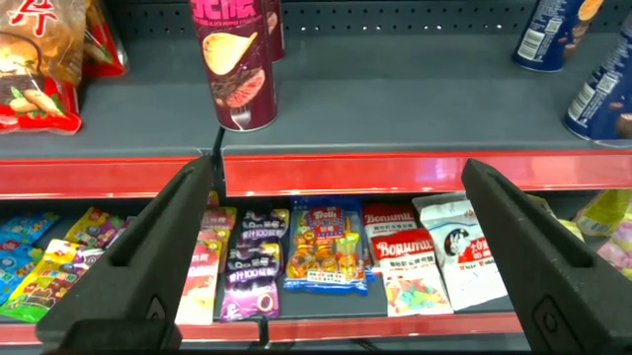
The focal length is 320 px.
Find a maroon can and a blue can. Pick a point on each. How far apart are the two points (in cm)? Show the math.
Maroon can: at (229, 20), depth ≈ 25.6 cm
Blue can: at (554, 33), depth ≈ 40.5 cm
Offset across the image ≈ 37.2 cm
Depth offset = 40.5 - 25.6 = 14.9 cm
Total distance = sqrt(offset across the image^2 + depth offset^2) = sqrt(37.2^2 + 14.9^2) = 40.1 cm
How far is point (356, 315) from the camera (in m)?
0.618
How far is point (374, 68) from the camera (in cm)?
44.5
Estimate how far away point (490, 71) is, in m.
0.438
